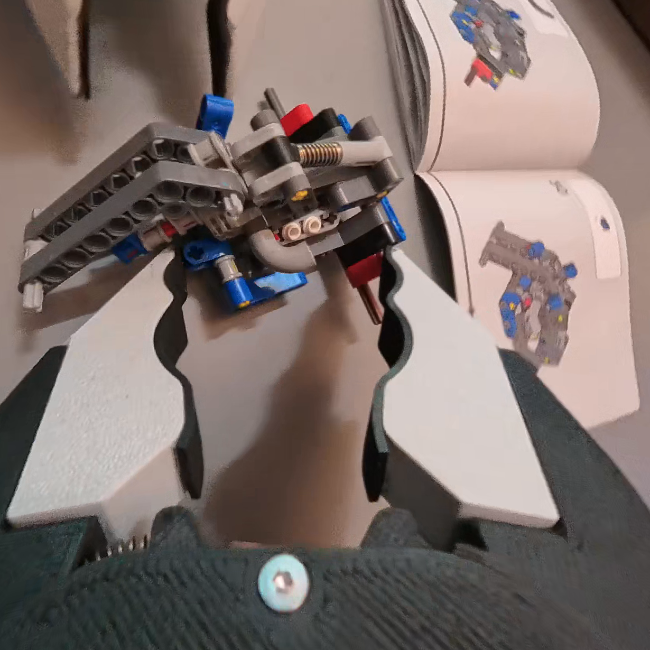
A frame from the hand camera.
Please compare point <439, 649> and the open booklet @ <517, 119> and say which is nearer to the camera.
Point <439, 649>.
How far does the camera sit from point <522, 3>?
8.7 inches.
In this image, which is closer: the little grey-and-blue brick build @ <215, 213> or point <90, 380>?
Point <90, 380>.
Tell me how far into the scene point <293, 194> sits, measured from the camera.
4.3 inches.
how far away is point <66, 180> from the camera in this shot
5.3 inches.
Point <330, 477>: less than 11 inches from camera? Yes or no?
Yes.
